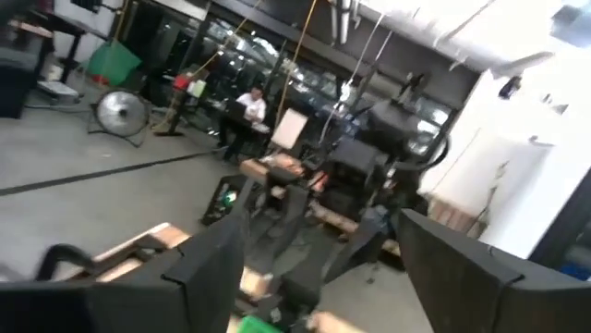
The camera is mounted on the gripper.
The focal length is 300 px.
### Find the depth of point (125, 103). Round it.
3.3 metres

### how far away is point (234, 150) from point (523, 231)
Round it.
4.0 metres

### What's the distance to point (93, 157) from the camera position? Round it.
2.8 metres

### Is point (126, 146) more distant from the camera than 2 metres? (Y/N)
Y

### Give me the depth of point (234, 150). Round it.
4.5 metres

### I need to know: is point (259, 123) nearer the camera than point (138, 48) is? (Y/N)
Y

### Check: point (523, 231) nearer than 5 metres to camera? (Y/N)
Y

